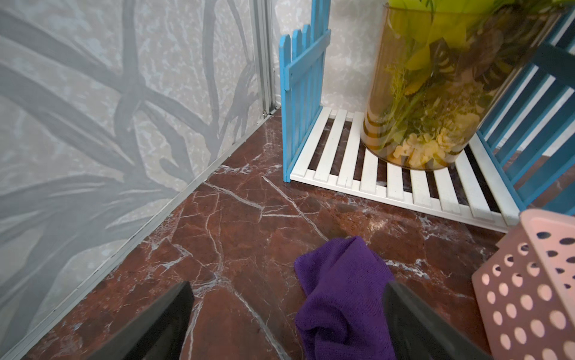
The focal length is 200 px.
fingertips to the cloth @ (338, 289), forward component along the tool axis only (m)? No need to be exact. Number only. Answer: 0.04
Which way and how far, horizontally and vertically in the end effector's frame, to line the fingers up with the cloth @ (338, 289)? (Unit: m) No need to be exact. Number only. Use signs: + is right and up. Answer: [+0.04, -0.05]
